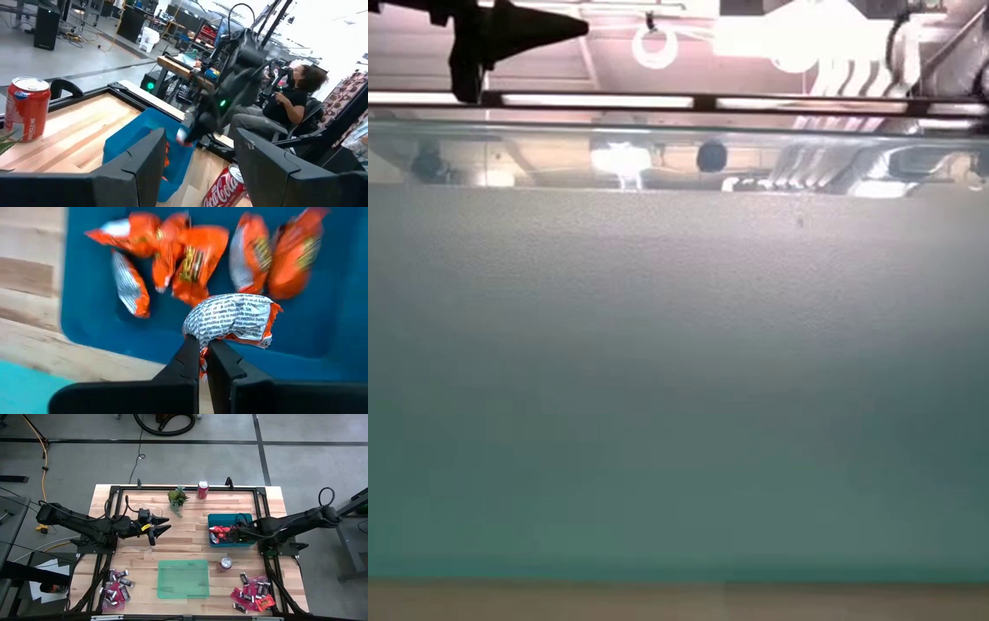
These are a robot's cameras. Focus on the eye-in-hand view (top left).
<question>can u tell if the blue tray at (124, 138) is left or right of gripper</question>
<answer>Left, no doubt.</answer>
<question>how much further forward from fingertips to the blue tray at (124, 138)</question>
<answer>Approximately 33.4 cm.</answer>
